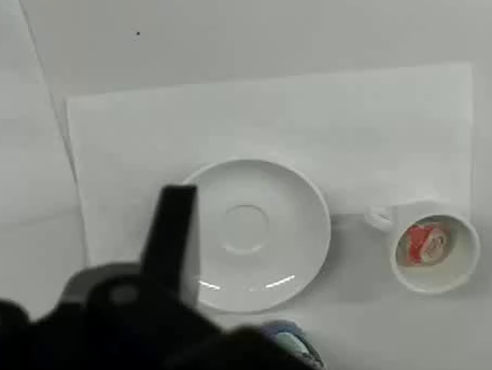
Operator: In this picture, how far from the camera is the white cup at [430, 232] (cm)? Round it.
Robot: About 55 cm from the camera.
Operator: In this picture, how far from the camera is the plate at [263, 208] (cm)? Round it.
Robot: About 56 cm from the camera.
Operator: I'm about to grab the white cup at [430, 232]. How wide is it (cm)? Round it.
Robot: Something like 6 cm.
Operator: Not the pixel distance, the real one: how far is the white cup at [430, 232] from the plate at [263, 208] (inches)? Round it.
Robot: I get 5 in.
